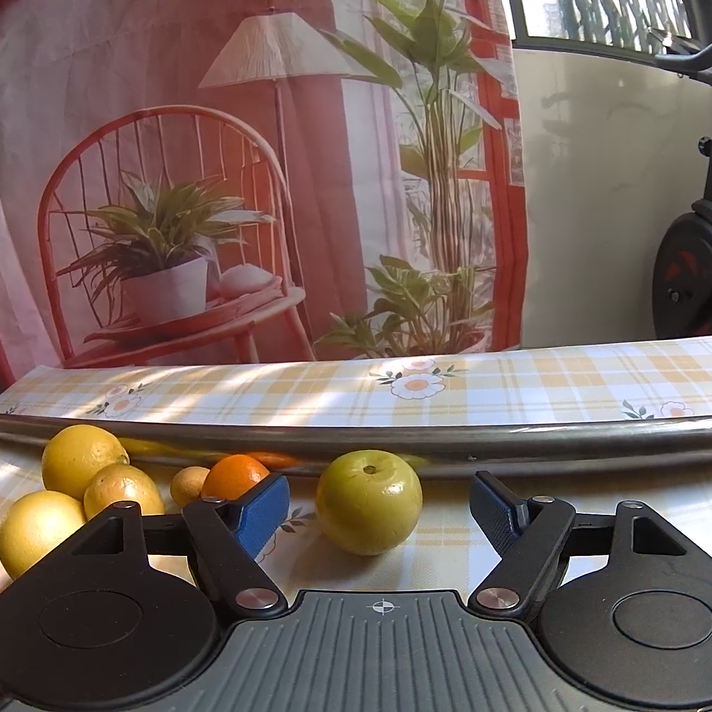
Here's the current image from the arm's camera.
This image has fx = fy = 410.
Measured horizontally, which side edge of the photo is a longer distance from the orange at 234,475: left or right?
Right.
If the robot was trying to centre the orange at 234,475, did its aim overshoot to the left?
No.
